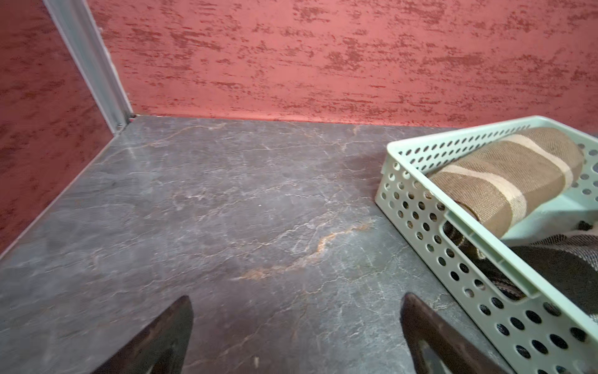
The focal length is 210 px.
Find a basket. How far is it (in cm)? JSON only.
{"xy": [540, 331], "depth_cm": 14.7}
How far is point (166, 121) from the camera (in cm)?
39.0
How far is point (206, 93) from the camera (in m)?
0.417
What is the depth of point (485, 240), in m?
0.162
